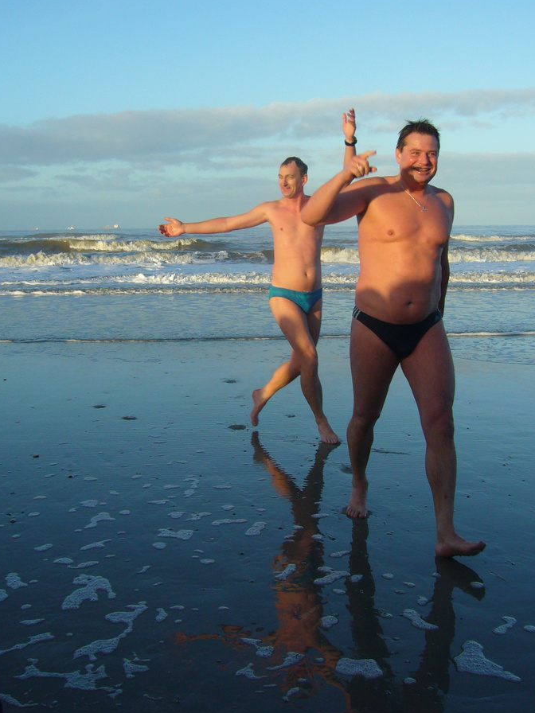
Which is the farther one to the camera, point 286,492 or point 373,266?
point 286,492

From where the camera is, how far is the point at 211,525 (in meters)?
3.82

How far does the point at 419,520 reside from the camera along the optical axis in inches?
154

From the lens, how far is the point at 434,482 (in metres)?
3.48

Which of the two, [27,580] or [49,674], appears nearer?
[49,674]

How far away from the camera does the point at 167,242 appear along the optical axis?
3525 centimetres

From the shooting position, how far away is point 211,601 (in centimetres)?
301

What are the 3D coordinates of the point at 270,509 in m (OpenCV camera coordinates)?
(0.02, 0.89, 4.08)

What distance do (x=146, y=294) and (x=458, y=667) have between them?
13.9 m

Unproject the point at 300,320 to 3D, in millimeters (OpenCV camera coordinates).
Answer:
(266, -292, 5600)

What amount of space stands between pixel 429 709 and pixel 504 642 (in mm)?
546

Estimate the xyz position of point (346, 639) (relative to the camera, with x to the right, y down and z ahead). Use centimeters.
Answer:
(31, 110, 274)

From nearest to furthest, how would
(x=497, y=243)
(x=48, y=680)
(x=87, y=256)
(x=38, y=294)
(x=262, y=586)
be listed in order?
(x=48, y=680) < (x=262, y=586) < (x=38, y=294) < (x=87, y=256) < (x=497, y=243)

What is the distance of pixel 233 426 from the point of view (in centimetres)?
579

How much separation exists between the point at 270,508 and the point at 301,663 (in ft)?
5.06

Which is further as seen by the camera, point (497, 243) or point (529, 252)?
point (497, 243)

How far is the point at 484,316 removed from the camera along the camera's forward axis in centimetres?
1223

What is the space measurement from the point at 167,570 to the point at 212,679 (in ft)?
2.84

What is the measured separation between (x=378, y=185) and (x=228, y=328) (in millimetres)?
7315

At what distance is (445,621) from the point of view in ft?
9.38

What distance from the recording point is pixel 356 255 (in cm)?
2787

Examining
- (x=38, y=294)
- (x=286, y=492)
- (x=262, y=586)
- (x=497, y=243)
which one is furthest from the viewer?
(x=497, y=243)

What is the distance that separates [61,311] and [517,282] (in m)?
11.7
